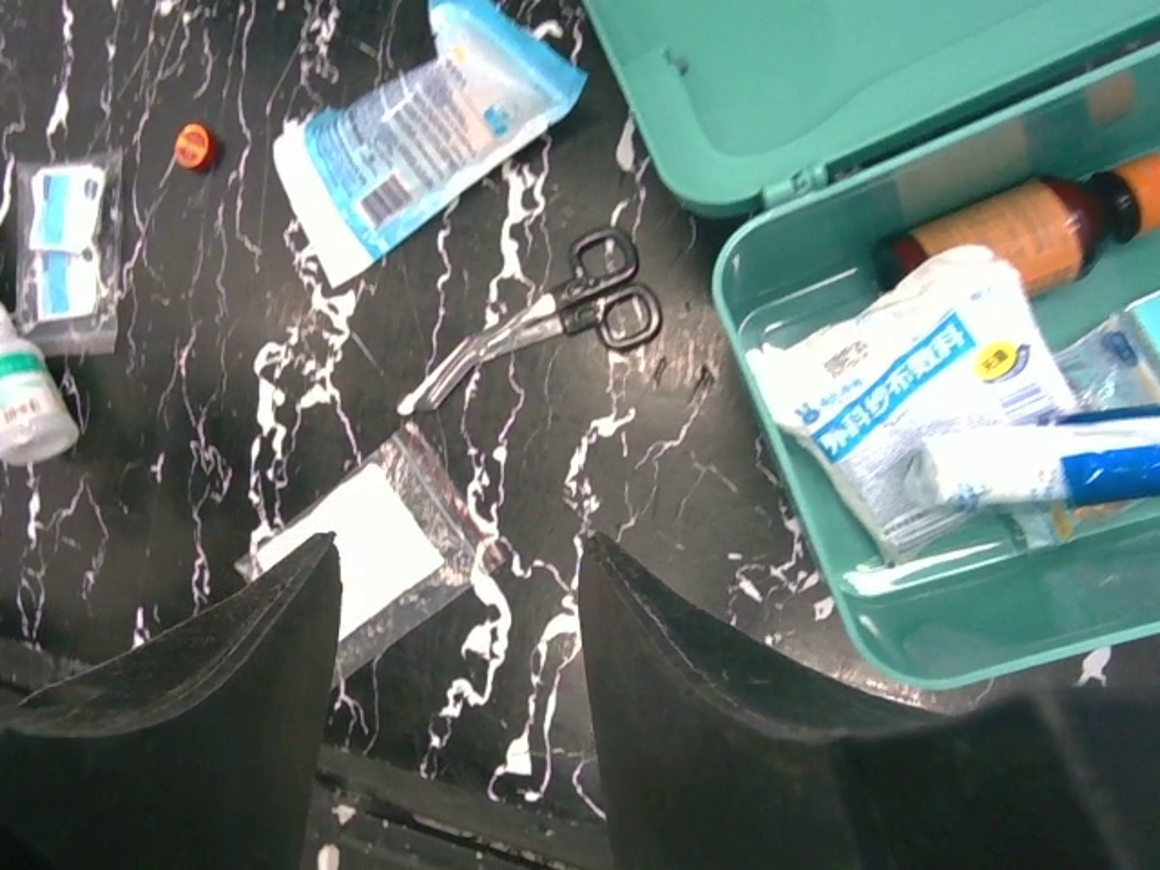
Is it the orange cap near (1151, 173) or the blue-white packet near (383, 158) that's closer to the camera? the orange cap
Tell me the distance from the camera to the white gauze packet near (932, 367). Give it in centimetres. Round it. 30 centimetres
